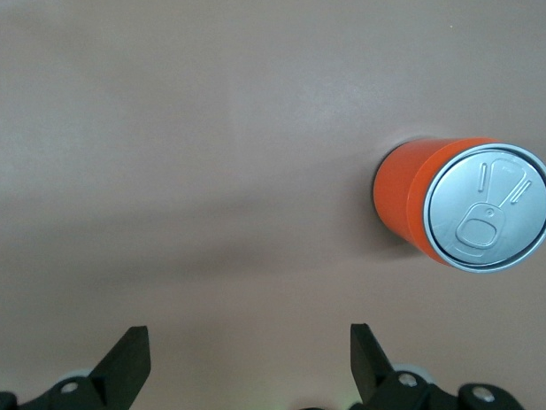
- Of point [127, 338] and point [121, 17], is the latter farther from the camera?
(a) No
(b) Yes
- (b)
- Could you estimate how far point [131, 197] is from the camera?
(a) 117 centimetres
(b) 35 centimetres
(c) 64 centimetres
(d) 217 centimetres
- (c)
- How far is point [203, 269] to point [131, 197]?
(a) 38 centimetres
(b) 19 centimetres
- (b)
- Work out how far point [203, 269] is from the camera's viewpoint.
(a) 16 centimetres
(b) 33 centimetres
(c) 66 centimetres
(d) 133 centimetres
- (c)
- Kindly provide the distance between point [111, 274] and point [127, 338].
(a) 30 centimetres
(b) 54 centimetres
- (b)
